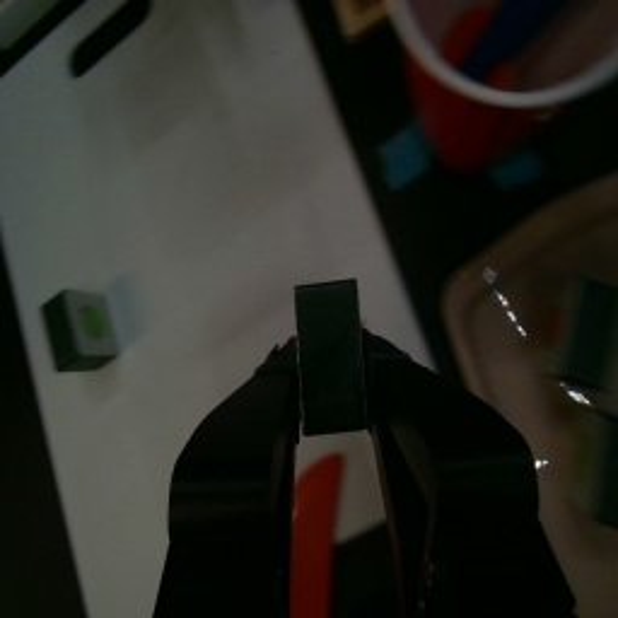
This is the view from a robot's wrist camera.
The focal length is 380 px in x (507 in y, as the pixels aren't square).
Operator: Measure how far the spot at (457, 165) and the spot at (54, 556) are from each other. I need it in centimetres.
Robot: 34.4
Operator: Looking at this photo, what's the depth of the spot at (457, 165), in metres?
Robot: 0.212
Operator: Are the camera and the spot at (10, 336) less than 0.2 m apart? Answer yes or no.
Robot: no
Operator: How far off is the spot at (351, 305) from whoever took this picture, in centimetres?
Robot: 10.2
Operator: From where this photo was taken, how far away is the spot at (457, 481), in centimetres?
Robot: 7.1
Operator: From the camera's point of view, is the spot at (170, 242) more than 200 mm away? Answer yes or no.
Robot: yes
